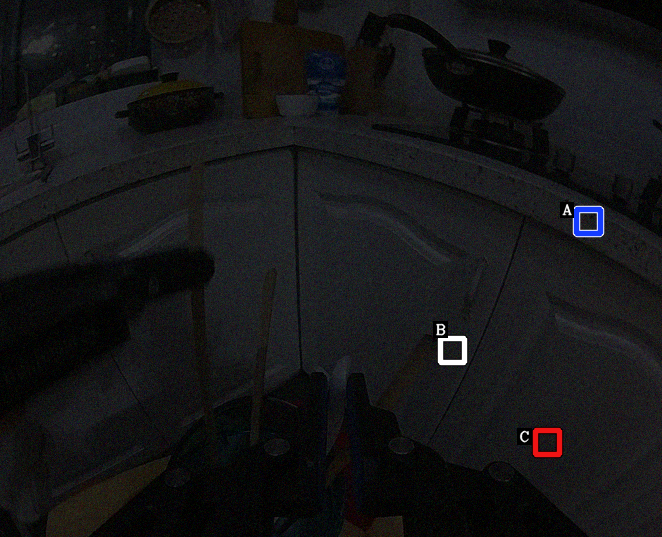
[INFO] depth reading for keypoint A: 266 millimetres
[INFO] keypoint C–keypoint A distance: 377 millimetres
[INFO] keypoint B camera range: 507 millimetres
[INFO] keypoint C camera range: 393 millimetres
